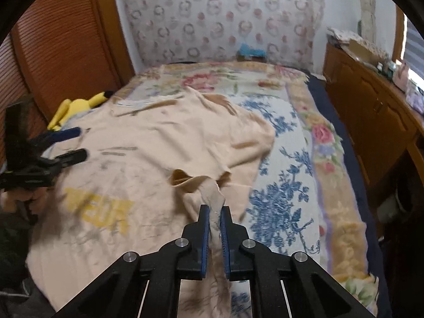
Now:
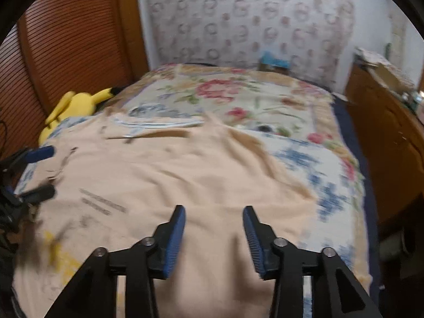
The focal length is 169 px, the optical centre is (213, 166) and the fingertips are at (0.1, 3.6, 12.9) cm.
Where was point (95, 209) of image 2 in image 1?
[112, 156]
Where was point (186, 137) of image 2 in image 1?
[175, 104]
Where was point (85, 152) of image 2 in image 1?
[98, 128]
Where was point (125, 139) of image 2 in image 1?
[130, 114]
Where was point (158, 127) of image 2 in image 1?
[154, 102]
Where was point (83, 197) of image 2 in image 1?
[102, 151]
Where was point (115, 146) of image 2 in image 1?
[123, 119]
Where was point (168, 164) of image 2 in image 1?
[165, 119]
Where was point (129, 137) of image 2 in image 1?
[133, 111]
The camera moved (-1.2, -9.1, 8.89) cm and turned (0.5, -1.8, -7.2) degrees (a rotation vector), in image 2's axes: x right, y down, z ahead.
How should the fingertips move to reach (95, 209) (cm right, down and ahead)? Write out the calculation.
In image 1: (112, 156)
Lens distortion: too large to triangulate
Estimated depth ≈ 17.2 cm
Right of the camera ≈ -15.1 cm
Down from the camera ≈ 5.5 cm
From the fingertips = (right, down, depth) − fingertips = (-15.1, 5.5, 17.2) − (0.1, 3.6, 12.9) = (-15.2, 1.9, 4.3) cm
Between the fingers? no
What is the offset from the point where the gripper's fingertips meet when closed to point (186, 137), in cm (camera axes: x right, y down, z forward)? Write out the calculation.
In image 1: (175, 104)
Lens distortion: too large to triangulate
Estimated depth ≈ 23.8 cm
Right of the camera = (x − centre x) × depth / focal length = (186 − 213) × 23.8 / 169 = -3.8 cm
Down from the camera = (y − centre y) × depth / focal length = (137 − 166) × 23.8 / 169 = -4.1 cm
From the fingertips = (right, down, depth) − fingertips = (-3.8, -4.1, 23.8) − (0.1, 3.6, 12.9) = (-3.9, -7.7, 10.9) cm
Between the fingers? no
